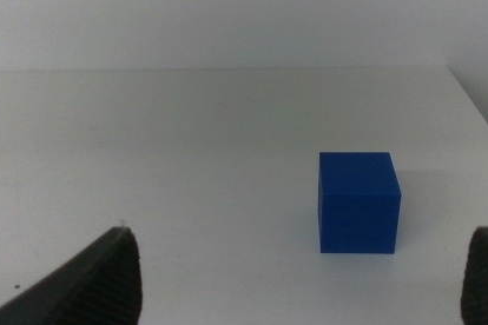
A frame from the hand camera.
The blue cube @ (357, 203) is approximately 2 in in width.
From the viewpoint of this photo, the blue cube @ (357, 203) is 13 in away.
